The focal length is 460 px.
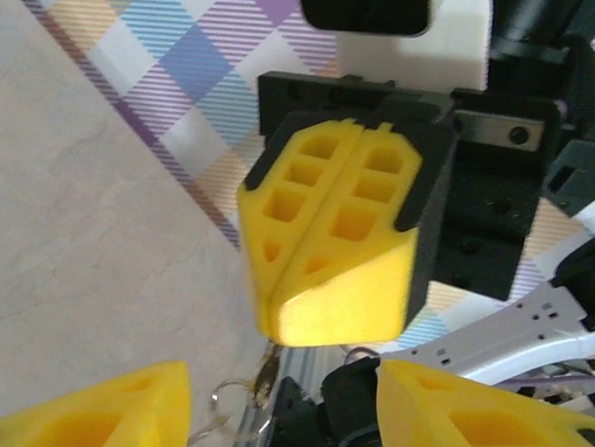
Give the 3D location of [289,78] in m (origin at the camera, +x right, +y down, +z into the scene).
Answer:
(-0.003, -0.051, 0.160)

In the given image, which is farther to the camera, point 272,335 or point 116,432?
point 272,335

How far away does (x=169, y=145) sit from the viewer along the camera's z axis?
2.491 feet

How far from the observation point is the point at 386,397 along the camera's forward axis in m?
0.09

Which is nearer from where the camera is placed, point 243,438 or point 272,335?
point 272,335

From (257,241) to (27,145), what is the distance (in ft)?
1.54

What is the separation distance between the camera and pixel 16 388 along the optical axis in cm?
32.5

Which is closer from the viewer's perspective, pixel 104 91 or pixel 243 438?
pixel 243 438

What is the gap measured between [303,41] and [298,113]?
0.59m

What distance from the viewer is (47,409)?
0.231ft

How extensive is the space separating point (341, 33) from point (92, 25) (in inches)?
27.45

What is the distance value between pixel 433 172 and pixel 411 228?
19mm

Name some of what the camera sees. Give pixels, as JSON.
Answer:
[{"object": "key", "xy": [265, 374]}, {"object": "thin wire ring", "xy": [219, 403]}]

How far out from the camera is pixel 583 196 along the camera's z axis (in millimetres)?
240

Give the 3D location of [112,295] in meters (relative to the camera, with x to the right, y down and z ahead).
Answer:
(-0.186, 0.073, 0.454)

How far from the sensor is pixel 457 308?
796 mm

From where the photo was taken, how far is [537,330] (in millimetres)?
417

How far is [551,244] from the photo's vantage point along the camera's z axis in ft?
2.43
